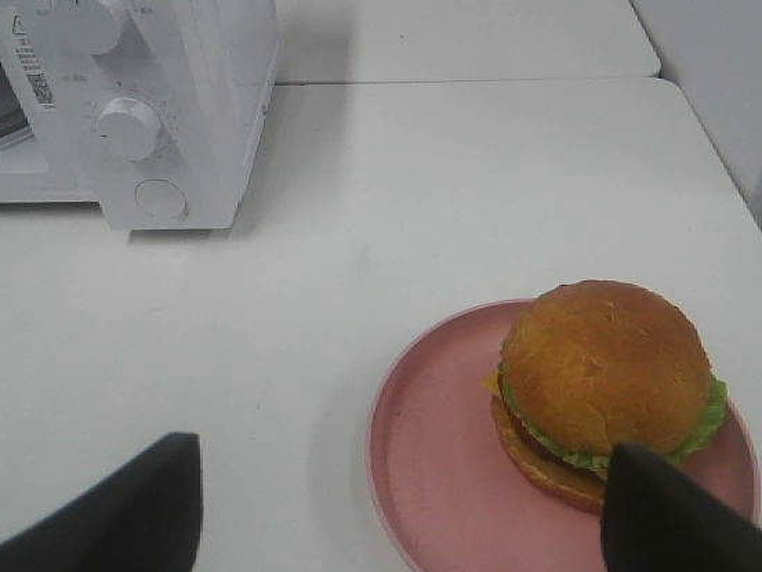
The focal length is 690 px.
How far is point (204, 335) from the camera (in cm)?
47.0
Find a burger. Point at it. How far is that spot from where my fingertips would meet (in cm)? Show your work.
Where the fingertips would meet: pixel (411, 485), depth: about 12.0 cm
Burger: pixel (605, 366), depth: about 32.4 cm
Ahead = object depth - fingertip depth = 32.4 - 12.0 = 20.4 cm
Right of the fingertips: about 9.1 cm
Down from the fingertips: about -0.3 cm
Distance = sqrt(ahead^2 + right^2 + down^2) = sqrt(20.4^2 + 9.1^2 + (-0.3)^2) = 22.3 cm
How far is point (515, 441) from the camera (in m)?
0.376
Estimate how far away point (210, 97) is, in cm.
46.9
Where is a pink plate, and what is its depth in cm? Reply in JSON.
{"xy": [510, 553], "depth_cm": 35.5}
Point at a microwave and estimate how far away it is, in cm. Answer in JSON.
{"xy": [123, 104], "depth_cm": 44.1}
